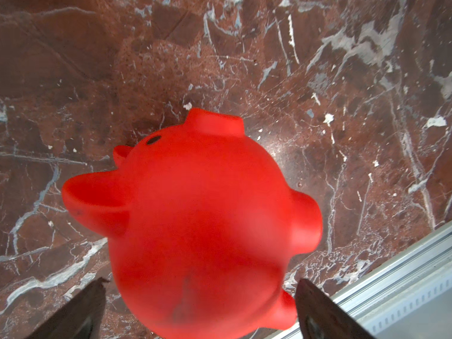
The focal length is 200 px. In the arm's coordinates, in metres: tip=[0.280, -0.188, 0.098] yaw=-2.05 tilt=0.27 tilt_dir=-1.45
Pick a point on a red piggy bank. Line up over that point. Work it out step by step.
Red piggy bank: pixel (199, 213)
Going straight down, the gripper lands at: (199, 290)
Gap right in the image ≈ -0.002 m
Gap up in the image ≈ 0.042 m
Image right, in the arm's axes = (cos(yaw), sin(yaw)) = (cos(-2.05), sin(-2.05)) = (-0.461, -0.887)
Image up, in the arm's axes = (-sin(yaw), cos(yaw)) = (0.887, -0.461)
Move = gap right × image right + gap up × image up = -0.002 × (-0.461, -0.887) + 0.042 × (0.887, -0.461) = (0.038, -0.018) m
New position = tip + move = (0.280, -0.188) + (0.038, -0.018) = (0.318, -0.206) m
Distance to move = √(0.038² + (-0.018)²) = 0.042 m
Lined up before moving (within 0.02 m)? 0.042 ≥ 0.02, so no
